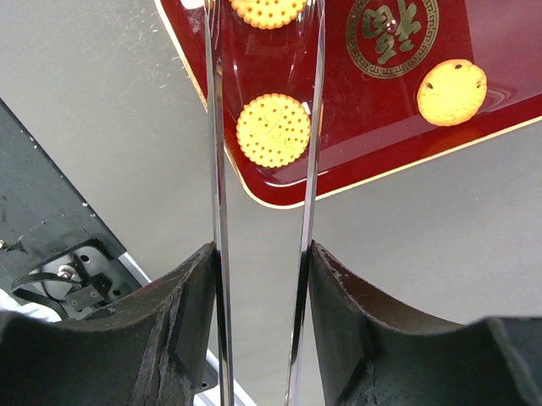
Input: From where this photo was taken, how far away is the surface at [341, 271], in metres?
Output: 0.108m
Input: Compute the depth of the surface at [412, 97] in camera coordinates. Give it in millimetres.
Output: 215mm
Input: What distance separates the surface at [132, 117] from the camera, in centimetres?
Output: 21.9cm
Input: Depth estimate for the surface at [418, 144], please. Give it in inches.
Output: 8.9in
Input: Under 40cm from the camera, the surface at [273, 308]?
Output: Yes
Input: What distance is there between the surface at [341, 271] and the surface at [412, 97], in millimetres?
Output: 157mm
